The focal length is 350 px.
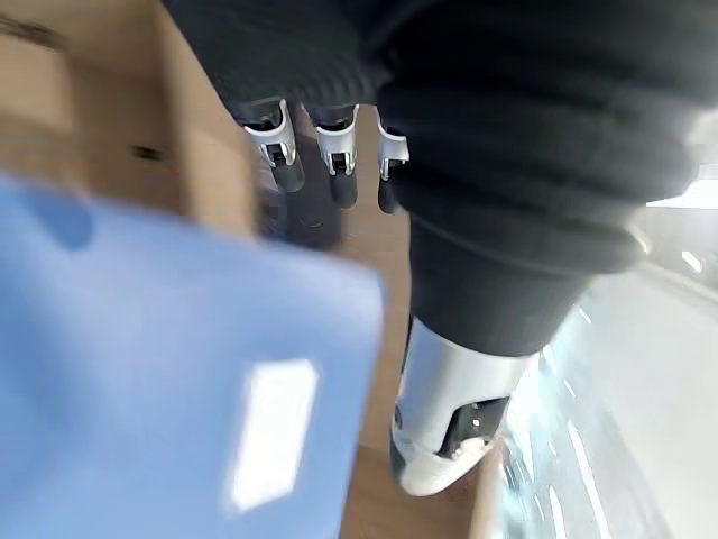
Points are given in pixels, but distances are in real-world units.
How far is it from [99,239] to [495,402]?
5.60 inches

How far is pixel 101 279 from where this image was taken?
13.1 cm

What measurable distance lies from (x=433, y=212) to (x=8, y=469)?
16.5 centimetres

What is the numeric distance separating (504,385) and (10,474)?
0.541 feet

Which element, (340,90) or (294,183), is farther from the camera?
(294,183)

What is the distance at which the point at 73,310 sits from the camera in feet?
0.414

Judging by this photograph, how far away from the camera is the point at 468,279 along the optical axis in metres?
0.067

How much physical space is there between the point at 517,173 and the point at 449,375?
4.4 centimetres

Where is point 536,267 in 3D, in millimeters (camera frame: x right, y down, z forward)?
(30, -4, 61)

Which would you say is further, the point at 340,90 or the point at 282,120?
the point at 282,120

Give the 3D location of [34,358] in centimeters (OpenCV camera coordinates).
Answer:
(-11.4, 2.4, 12.0)

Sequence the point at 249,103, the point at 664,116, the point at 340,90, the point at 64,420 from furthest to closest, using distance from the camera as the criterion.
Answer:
the point at 64,420
the point at 249,103
the point at 340,90
the point at 664,116

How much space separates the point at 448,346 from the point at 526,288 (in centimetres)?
2.0

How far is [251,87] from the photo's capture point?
0.083 metres

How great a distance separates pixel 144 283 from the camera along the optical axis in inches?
5.55

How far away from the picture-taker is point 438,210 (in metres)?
0.063

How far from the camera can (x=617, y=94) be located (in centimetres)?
4.8

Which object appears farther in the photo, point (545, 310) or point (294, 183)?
point (294, 183)

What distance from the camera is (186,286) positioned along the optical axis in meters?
0.152

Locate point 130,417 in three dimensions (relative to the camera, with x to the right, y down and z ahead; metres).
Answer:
(-0.097, 0.053, 0.146)

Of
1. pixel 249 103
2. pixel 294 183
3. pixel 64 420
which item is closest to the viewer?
pixel 249 103

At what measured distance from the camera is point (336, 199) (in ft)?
0.567

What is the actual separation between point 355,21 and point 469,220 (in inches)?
1.44
